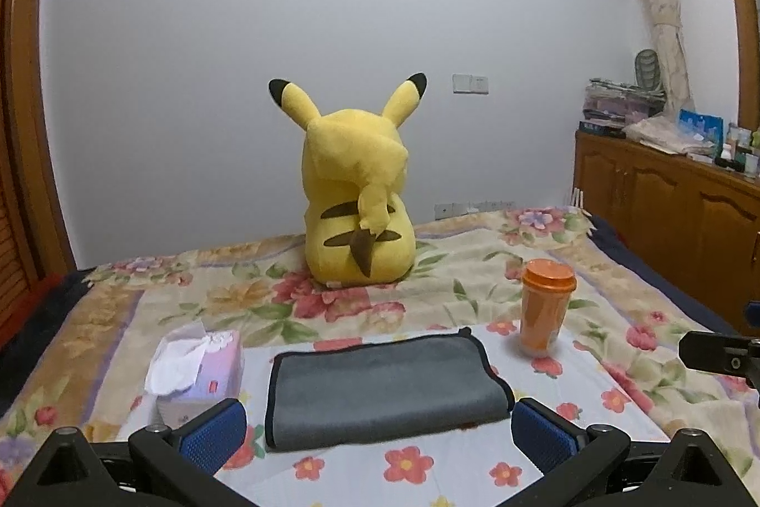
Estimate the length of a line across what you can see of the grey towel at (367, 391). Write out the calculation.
Physical size ≈ 29.2 cm
Endpoints: (267, 405), (494, 375)
Size in pixels = √((494 − 267)² + (405 − 375)²) = 229 px
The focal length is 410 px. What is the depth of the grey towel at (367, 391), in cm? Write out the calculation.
Distance = focal length × physical size / size in pixels = 410 × 29.2 / 229 = 52.3 cm
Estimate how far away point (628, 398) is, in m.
0.483
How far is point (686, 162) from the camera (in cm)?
113.4
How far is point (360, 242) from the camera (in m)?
0.762
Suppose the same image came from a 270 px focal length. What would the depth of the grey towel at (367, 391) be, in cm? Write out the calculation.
Distance = focal length × physical size / size in pixels = 270 × 29.2 / 229 = 34.4 cm
